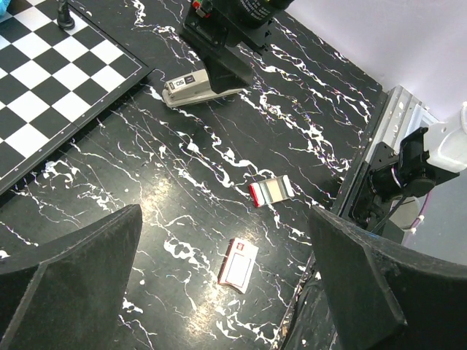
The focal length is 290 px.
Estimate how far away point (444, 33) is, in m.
0.558
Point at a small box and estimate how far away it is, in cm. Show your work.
Position in the image: (238, 265)
Edges: (232, 286), (246, 241)
Apparent span = √((246 − 232)² + (286 − 241)²) = 47 px
True span ≈ 6.4 cm
Distance = focal length × true span / apparent span = 290 × 6.4 / 47 = 39.5 cm
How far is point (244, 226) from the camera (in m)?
0.438
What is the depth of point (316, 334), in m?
0.418
